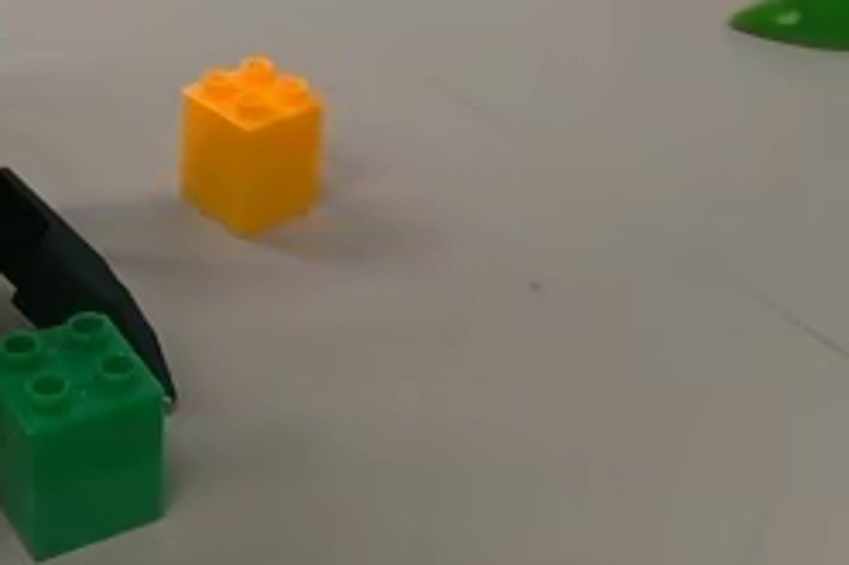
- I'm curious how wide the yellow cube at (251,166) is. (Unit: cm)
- 3.9 cm.
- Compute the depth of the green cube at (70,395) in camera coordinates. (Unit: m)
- 0.274 m.
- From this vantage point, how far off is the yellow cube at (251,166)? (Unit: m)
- 0.384 m.
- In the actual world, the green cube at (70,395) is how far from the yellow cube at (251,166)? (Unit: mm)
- 125 mm.
